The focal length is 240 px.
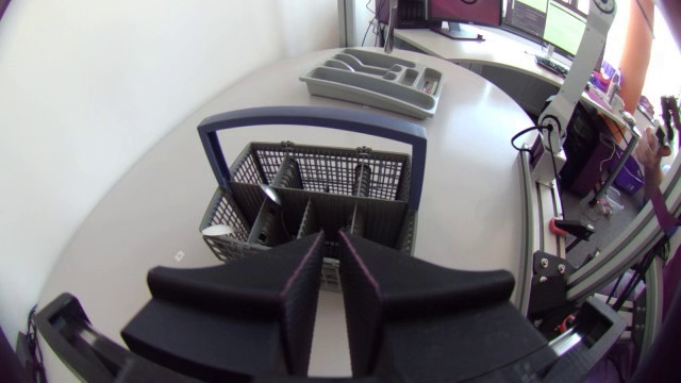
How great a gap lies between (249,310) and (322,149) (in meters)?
0.28

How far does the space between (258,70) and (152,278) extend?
0.92 meters

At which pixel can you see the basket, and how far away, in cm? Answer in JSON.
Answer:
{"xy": [320, 164], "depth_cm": 31.6}

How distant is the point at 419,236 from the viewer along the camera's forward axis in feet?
1.10

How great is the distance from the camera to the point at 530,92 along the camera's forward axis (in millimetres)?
1572

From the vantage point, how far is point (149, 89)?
50.1 centimetres

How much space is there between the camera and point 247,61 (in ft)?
2.62

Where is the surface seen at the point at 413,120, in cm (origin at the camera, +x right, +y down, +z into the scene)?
(19.4, -12.4, 53.3)

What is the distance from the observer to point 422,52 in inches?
40.56

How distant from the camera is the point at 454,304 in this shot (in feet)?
0.12

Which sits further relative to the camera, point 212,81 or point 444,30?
point 444,30

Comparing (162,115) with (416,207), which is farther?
(162,115)

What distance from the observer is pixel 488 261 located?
29.0 centimetres

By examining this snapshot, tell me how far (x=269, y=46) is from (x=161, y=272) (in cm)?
101.0

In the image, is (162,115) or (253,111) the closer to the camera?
(253,111)

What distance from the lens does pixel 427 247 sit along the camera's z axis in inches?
12.64

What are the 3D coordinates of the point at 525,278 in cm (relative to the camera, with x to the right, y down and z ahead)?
(28.4, 15.3, 24.2)

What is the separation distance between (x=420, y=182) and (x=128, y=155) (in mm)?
708
